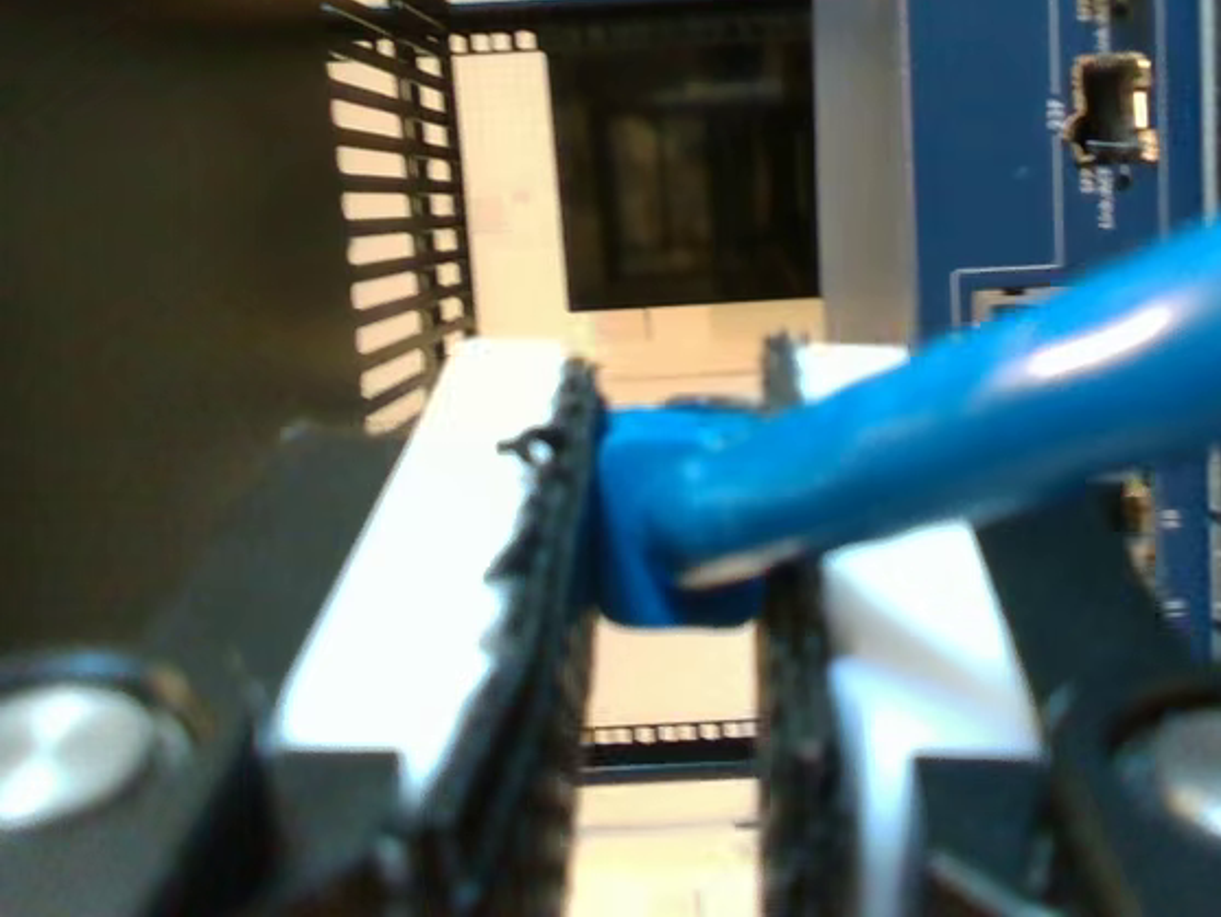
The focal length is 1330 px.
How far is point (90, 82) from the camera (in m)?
0.26
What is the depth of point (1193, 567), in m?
0.20
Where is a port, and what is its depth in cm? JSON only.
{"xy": [1110, 130], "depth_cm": 19.8}
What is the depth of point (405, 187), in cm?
48.1
